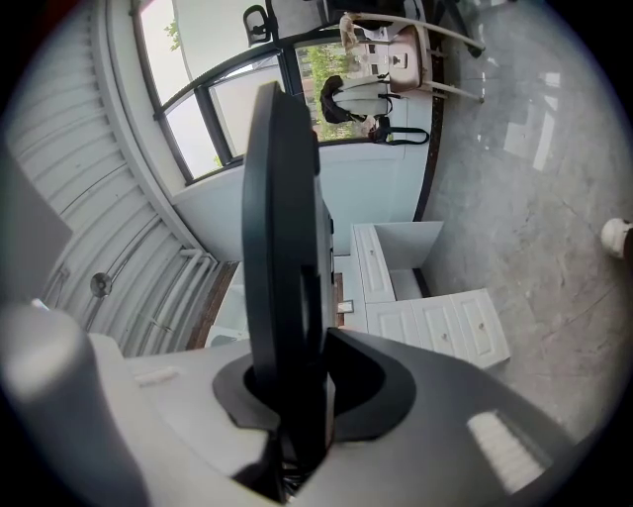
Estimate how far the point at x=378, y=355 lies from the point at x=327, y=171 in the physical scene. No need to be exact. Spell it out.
forty-seven inches
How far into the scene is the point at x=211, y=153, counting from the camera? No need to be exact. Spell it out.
forty-seven inches
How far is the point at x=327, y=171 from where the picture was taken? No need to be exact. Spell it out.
forty-one inches
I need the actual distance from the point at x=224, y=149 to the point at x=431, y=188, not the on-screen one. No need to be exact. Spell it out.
seventy-five inches
